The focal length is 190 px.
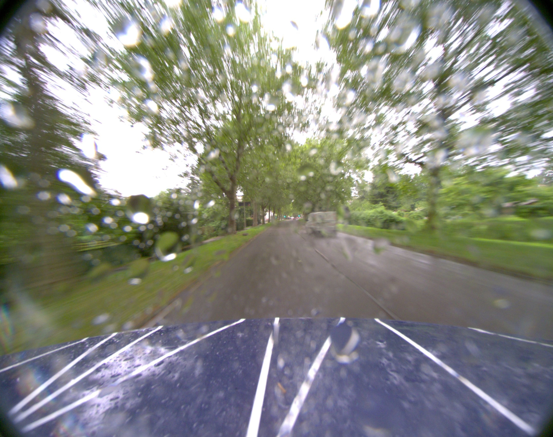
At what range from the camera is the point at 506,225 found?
15615 mm

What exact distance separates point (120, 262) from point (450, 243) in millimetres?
18908

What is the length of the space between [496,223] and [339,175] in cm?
2273

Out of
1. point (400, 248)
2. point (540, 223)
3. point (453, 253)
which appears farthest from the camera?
point (540, 223)

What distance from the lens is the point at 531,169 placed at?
461 inches

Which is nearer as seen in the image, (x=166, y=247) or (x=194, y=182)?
(x=194, y=182)

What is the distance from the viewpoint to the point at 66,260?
4220 mm

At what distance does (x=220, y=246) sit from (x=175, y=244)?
9710mm

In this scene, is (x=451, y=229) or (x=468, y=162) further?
(x=451, y=229)

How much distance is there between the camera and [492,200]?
2000cm

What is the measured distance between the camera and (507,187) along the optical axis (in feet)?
65.5

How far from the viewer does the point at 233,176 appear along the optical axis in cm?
1757

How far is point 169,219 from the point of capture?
16212 millimetres

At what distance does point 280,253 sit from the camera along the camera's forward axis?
8.73 meters

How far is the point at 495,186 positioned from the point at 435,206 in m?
14.6

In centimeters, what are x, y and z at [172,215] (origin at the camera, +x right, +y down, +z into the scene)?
(-836, -40, 1539)

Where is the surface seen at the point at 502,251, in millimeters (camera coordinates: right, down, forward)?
(7463, 1008, 6453)

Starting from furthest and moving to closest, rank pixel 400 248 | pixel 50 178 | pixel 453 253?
pixel 400 248 → pixel 453 253 → pixel 50 178

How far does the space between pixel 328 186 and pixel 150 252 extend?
115ft

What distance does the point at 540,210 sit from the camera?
57.4ft

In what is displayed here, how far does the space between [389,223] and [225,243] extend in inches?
942

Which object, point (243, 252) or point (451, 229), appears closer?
point (243, 252)

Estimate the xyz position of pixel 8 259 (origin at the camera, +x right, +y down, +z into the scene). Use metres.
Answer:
(-11.40, 1.66, 8.23)
